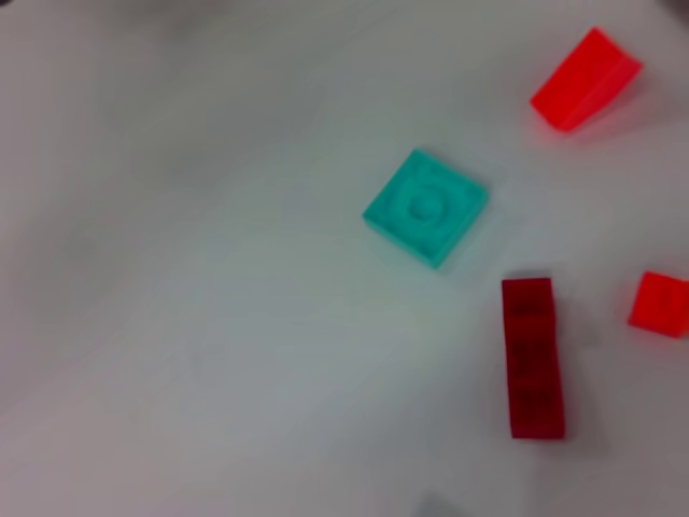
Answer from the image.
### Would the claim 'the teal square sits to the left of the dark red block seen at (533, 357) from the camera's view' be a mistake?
No.

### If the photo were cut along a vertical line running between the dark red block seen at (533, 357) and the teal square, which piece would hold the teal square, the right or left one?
Left.

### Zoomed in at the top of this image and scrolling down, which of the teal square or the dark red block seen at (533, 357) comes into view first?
The teal square.

